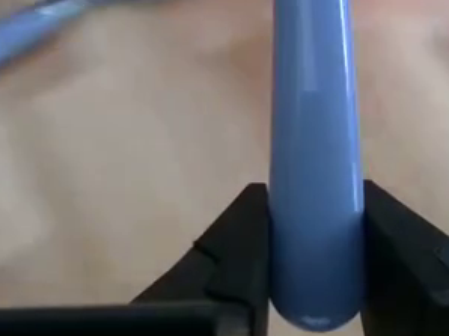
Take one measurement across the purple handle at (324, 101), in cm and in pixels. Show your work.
True size ~ 1.6 cm
Edge pixels: (273, 103), (354, 101)
Size in the image = sqrt((354 - 273)**2 + (103 - 101)**2) = 81 px
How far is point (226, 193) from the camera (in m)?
0.199
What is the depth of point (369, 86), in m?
0.219
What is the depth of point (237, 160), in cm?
20.3
